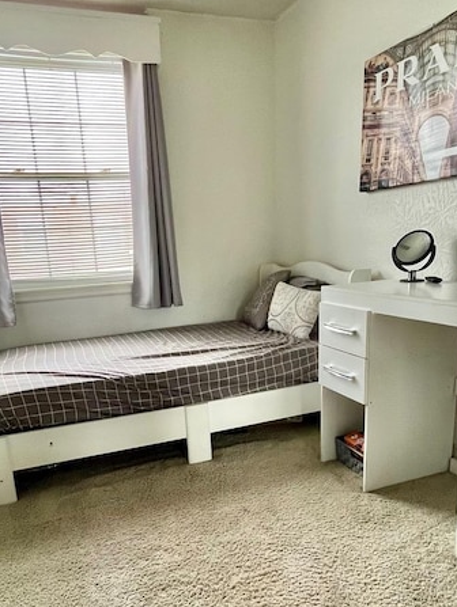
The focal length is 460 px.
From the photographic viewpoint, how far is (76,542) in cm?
168

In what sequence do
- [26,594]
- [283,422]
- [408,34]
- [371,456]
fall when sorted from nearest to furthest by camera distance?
[26,594]
[371,456]
[408,34]
[283,422]

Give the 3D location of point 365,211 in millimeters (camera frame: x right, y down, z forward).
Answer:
(750, -482, 2667)

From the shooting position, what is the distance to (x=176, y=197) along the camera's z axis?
326 cm

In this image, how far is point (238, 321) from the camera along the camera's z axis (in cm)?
340

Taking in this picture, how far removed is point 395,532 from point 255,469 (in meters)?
0.73

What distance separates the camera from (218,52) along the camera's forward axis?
3.31 meters

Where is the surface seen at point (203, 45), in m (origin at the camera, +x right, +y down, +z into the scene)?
(-0.18, -1.65, 3.27)

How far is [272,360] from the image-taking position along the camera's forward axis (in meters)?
2.44

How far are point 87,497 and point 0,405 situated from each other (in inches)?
22.7

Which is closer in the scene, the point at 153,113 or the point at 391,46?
the point at 391,46

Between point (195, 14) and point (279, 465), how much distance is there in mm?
2875

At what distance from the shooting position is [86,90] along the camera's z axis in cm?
307

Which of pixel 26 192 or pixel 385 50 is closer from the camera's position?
pixel 385 50

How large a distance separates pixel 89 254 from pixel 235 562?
2.23 metres

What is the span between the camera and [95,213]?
3.13 m

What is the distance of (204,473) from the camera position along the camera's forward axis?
2.19m

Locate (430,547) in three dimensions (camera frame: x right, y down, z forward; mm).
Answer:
(730, 898, 1587)

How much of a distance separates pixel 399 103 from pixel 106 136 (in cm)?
178

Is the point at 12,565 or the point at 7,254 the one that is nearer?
the point at 12,565

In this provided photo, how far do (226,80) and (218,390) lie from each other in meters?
2.18

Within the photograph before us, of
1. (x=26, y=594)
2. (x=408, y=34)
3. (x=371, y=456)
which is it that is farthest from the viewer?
(x=408, y=34)

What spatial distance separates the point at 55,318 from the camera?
3.03 m
